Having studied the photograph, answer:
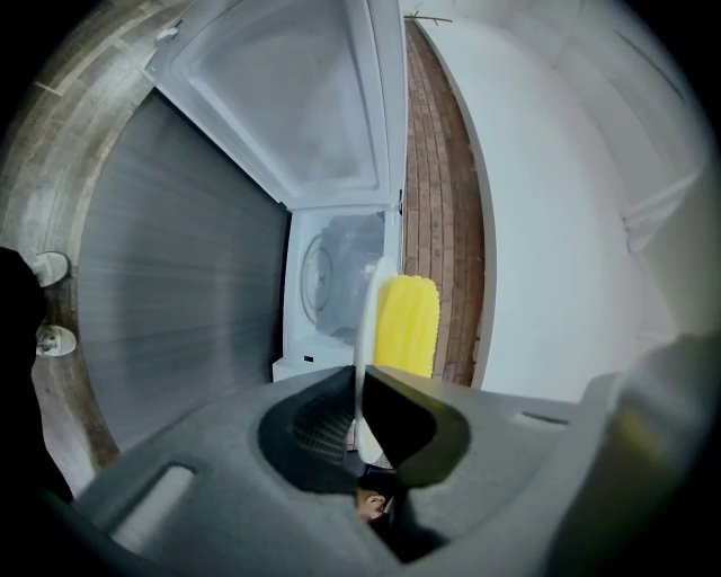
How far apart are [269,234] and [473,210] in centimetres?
87.8

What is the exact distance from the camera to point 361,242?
1.815 feet

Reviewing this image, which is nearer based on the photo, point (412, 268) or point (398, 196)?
point (398, 196)

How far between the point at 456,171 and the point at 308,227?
2.808 ft

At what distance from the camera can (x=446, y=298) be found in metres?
0.726

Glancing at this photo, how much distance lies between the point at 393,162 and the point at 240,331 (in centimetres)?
35.1

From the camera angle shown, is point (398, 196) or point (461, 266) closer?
point (398, 196)

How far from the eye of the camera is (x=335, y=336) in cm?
38.7

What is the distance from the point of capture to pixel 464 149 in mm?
701

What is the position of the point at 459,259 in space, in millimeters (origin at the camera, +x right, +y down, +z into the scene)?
(456, -127, 717)

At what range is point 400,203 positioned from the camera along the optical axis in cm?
28.4

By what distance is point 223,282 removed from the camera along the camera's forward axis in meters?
0.213

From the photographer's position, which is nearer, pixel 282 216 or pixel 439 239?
pixel 282 216

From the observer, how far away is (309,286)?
14.96 inches

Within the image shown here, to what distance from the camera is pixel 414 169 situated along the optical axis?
0.755m

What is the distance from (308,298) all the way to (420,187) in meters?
0.767

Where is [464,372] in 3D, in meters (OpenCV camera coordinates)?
(0.508, 0.416, 0.701)

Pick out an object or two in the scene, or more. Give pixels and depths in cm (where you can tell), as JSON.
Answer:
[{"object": "corn", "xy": [406, 328], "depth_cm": 12.8}, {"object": "plate", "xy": [363, 339]}]
